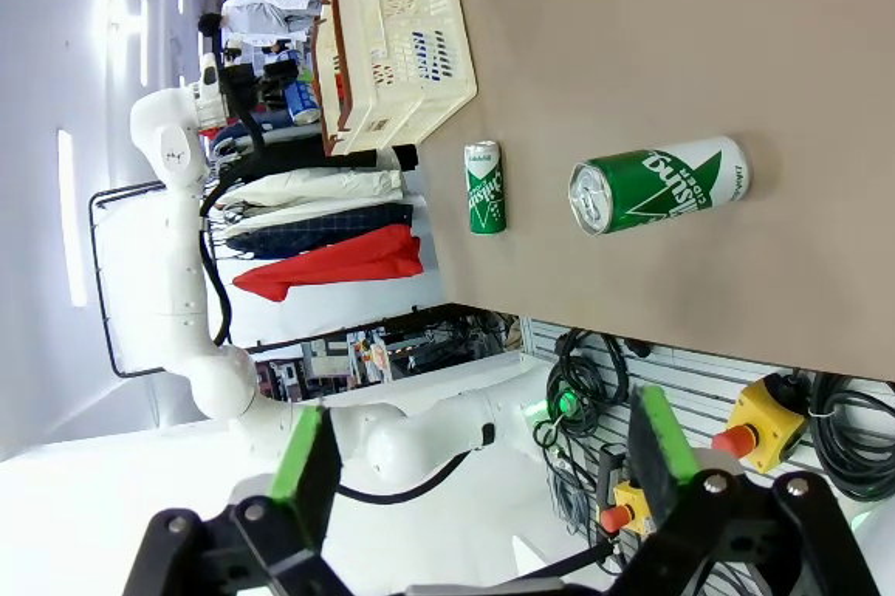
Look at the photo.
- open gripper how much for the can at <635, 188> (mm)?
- 49 mm
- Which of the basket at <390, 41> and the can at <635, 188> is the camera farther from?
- The basket
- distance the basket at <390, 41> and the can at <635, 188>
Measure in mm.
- 579 mm
